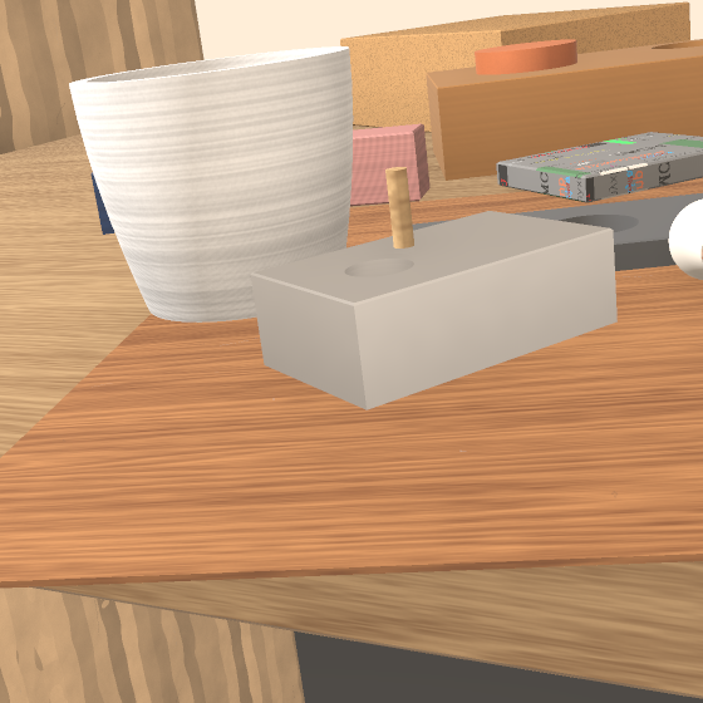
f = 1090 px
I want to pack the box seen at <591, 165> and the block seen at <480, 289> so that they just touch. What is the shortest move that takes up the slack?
11.5 centimetres
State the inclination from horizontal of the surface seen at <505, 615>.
90 deg
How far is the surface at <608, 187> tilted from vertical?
0 deg
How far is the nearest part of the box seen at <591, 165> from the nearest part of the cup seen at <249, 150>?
10.5 centimetres
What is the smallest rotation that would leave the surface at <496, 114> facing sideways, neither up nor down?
0 deg
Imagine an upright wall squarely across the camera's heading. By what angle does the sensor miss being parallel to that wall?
18 deg
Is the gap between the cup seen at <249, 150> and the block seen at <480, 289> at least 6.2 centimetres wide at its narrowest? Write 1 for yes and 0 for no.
0
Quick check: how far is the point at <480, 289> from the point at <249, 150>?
8.1 centimetres
